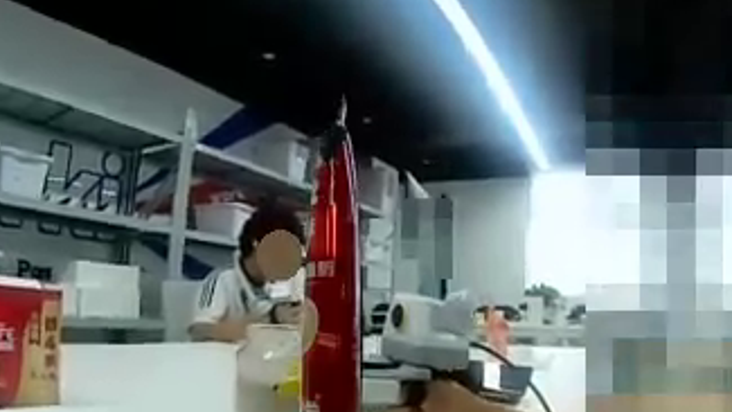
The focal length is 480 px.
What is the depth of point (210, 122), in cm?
380.0
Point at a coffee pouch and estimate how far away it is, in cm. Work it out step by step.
Location: (329, 381)
Edges: (302, 386), (361, 386)
Span in pixels = 361 - 302 = 59 px
True span ≈ 1.3 cm
Distance from the camera = focal length * true span / span in pixels = 480 * 1.3 / 59 = 10.6 cm
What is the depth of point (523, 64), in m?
3.38
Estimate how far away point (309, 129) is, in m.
4.73
